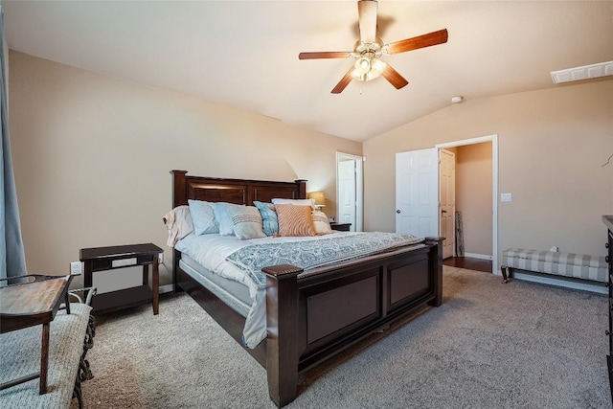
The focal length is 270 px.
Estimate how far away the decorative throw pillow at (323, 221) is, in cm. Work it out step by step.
Edge pixels: (315, 210), (325, 234)
True span ≈ 31.9 cm
Apparent span = √((325 − 315)² + (234 − 210)²) = 26 px
Depth = focal length × true span / apparent span = 270 × 31.9 / 26 = 331.3 cm
